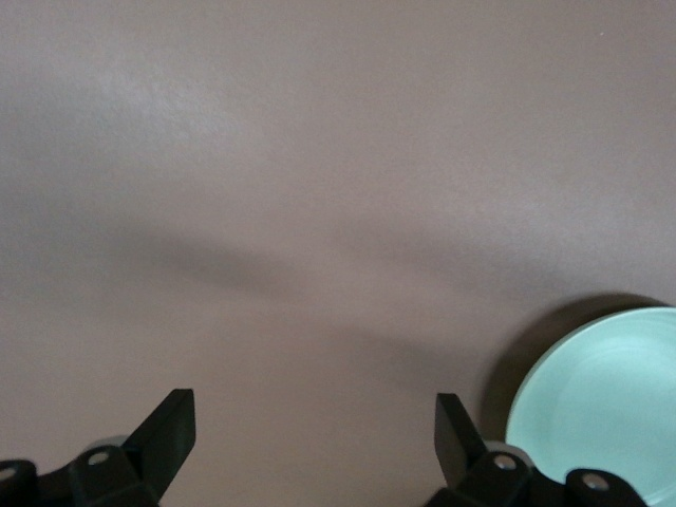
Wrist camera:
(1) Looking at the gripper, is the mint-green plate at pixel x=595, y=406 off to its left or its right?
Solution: Right, judging by the image.
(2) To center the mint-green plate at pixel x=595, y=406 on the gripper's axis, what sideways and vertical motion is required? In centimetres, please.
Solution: The gripper should go 20.5 centimetres to the right and 6.5 centimetres down.
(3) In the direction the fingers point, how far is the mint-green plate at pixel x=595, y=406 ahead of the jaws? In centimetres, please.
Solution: 14.3 centimetres in the pointing direction.
